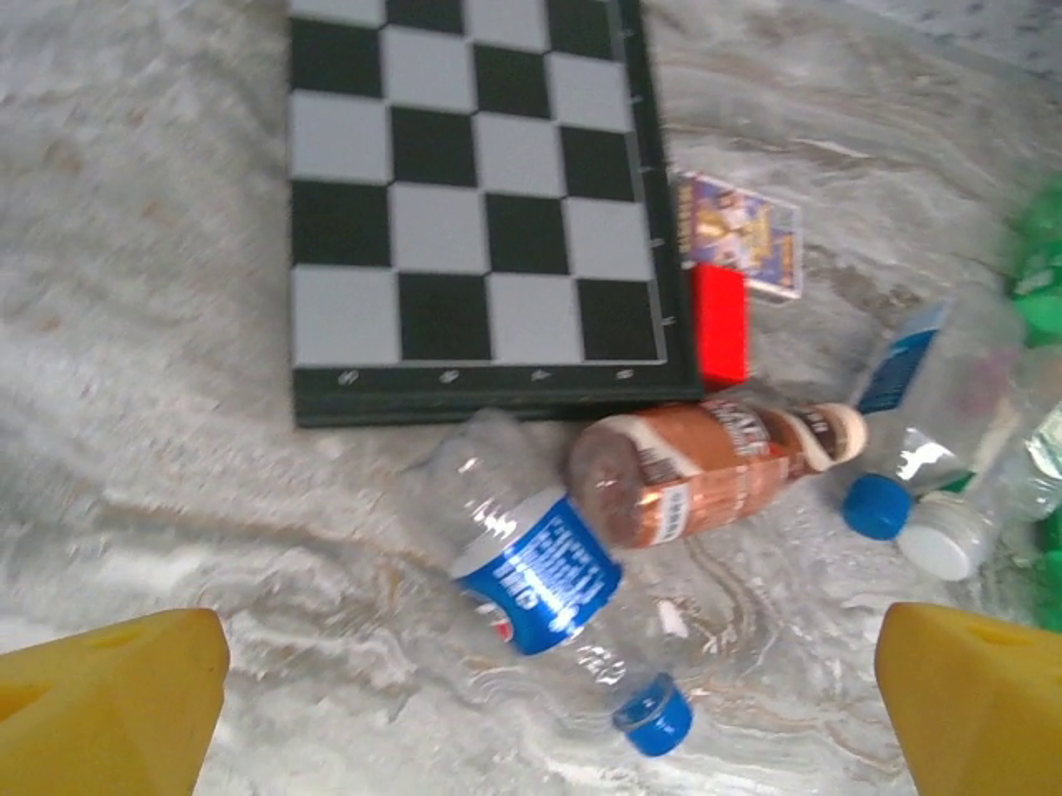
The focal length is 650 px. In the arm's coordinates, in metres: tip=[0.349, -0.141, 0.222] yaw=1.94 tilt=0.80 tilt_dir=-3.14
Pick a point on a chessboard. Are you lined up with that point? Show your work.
Chessboard: at (473, 183)
Going straight down, the gripper lands at: (384, 610)
Gap right in the picture ≈ 0.021 m
Gap up in the picture ≈ 0.183 m
Picture right, in the arm's axes = (cos(yaw), sin(yaw)) = (cos(1.94), sin(1.94)) = (-0.361, 0.933)
Picture up, in the arm's axes = (-sin(yaw), cos(yaw)) = (-0.933, -0.361)
Move = gap right · picture right + gap up · picture up = 0.021 · (-0.361, 0.933) + 0.183 · (-0.933, -0.361) = (-0.178, -0.046) m
New position = tip + move = (0.349, -0.141) + (-0.178, -0.046) = (0.171, -0.187) m
Length of the move = √((-0.178)² + (-0.046)²) = 0.184 m
Lined up (within 0.02 m)? 0.184 ≥ 0.02, so no
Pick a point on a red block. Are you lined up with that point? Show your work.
Red block: at (717, 324)
Going straight down, the gripper lands at: (384, 610)
Gap right in the picture ≈ 0.152 m
Gap up in the picture ≈ 0.137 m
Picture right, in the arm's axes = (cos(yaw), sin(yaw)) = (cos(1.94), sin(1.94)) = (-0.361, 0.933)
Picture up, in the arm's axes = (-sin(yaw), cos(yaw)) = (-0.933, -0.361)
Move = gap right · picture right + gap up · picture up = 0.152 · (-0.361, 0.933) + 0.137 · (-0.933, -0.361) = (-0.183, 0.092) m
New position = tip + move = (0.349, -0.141) + (-0.183, 0.092) = (0.166, -0.049) m
Length of the move = √((-0.183)² + 0.092²) = 0.205 m
Lined up (within 0.02 m)? 0.205 ≥ 0.02, so no
